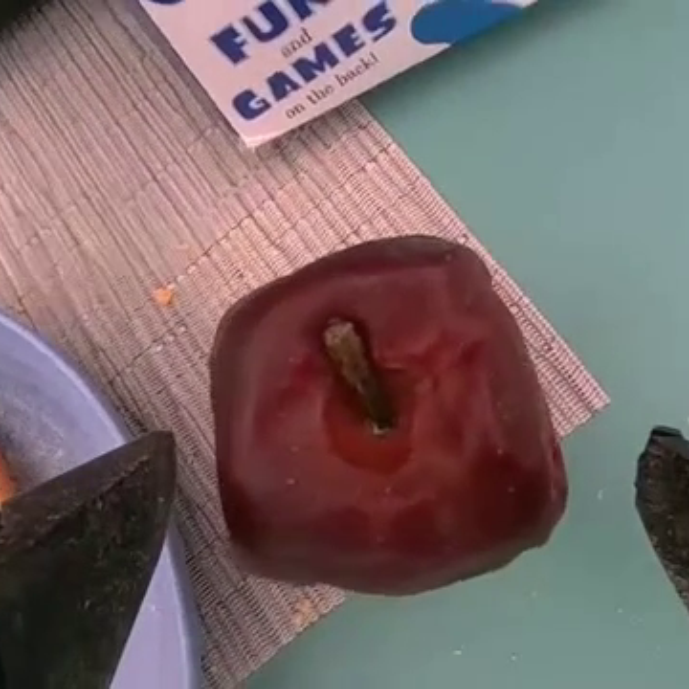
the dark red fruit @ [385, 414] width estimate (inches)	1.9
